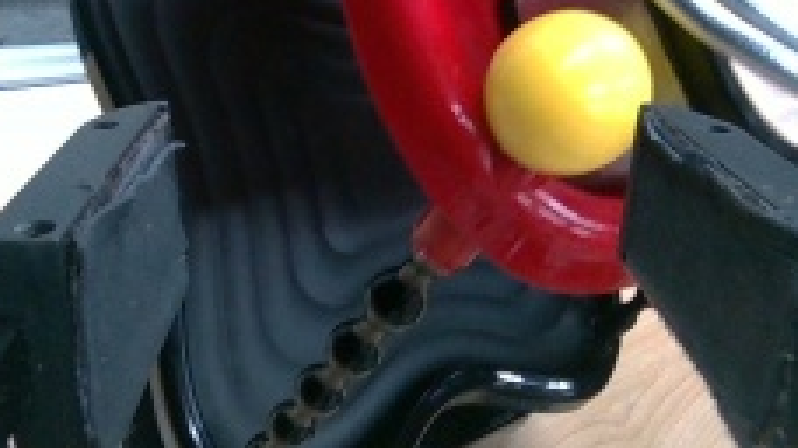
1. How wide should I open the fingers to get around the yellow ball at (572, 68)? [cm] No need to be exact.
3 centimeters
